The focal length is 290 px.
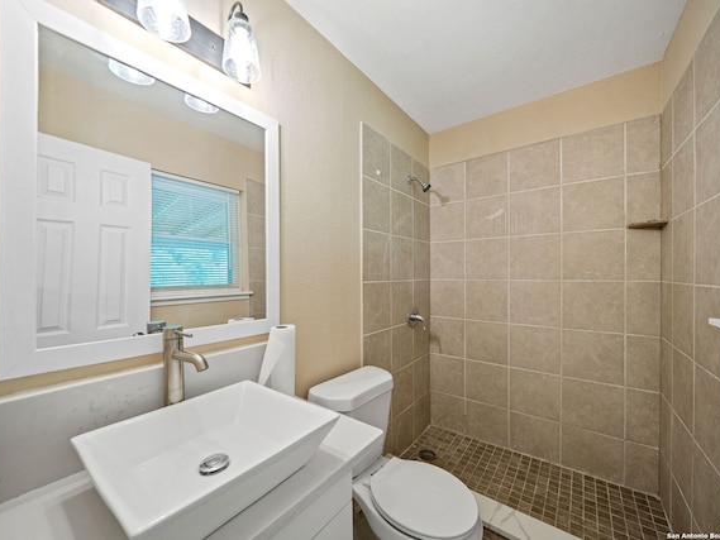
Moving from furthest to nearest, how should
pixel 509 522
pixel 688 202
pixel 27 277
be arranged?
pixel 509 522 > pixel 688 202 > pixel 27 277

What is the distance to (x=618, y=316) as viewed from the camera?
1.52 m

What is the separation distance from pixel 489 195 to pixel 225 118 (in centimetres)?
163

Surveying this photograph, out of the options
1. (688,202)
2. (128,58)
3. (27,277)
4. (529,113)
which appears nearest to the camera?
(27,277)

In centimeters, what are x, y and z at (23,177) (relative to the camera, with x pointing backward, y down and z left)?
(-64, -20, 72)

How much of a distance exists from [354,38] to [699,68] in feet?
4.43

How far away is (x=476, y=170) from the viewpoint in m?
1.98

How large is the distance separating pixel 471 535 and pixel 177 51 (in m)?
1.79

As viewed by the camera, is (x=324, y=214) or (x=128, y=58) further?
(x=324, y=214)

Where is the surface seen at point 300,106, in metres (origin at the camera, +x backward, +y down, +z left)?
(-1.23, -0.70, 0.25)

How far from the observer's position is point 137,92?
0.81 meters

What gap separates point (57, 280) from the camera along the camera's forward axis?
69cm

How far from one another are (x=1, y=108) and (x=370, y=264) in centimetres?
128

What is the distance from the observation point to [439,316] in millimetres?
2135

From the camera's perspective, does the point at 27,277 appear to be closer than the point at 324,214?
Yes

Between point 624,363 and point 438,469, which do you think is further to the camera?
point 624,363

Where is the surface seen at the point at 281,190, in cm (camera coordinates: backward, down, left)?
(-116, -32, 31)

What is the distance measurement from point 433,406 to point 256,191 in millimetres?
1962

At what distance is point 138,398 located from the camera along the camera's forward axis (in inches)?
30.5

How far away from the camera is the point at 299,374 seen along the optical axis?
122 centimetres

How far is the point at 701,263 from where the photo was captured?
38.2 inches

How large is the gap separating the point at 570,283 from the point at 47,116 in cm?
223

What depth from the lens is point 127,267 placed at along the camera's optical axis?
31.2 inches
